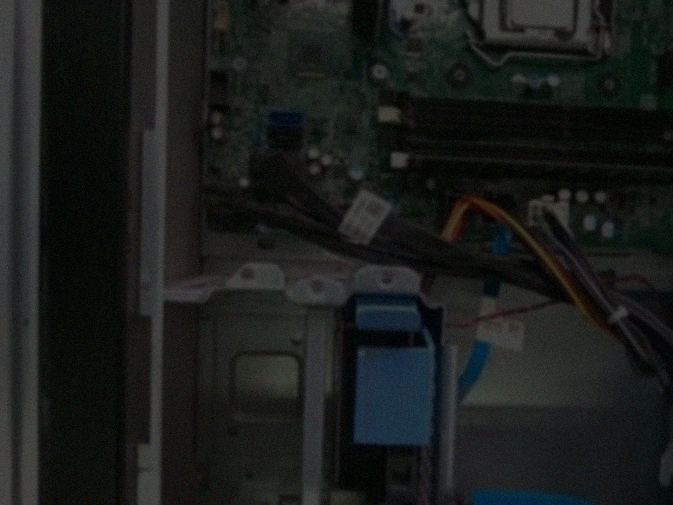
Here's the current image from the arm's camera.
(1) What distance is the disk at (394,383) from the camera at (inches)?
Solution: 6.5 inches.
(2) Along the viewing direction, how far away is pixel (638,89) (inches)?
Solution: 12.0 inches.
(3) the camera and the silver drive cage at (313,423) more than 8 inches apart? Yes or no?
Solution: No.
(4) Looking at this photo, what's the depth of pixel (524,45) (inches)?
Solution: 11.9 inches.
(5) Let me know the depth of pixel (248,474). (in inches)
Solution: 12.5 inches.
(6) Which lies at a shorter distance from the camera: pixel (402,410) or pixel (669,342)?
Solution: Pixel (402,410).
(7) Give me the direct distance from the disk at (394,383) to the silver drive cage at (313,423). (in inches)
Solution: 1.0 inches.
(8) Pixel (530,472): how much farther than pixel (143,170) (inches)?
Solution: 6.6 inches.
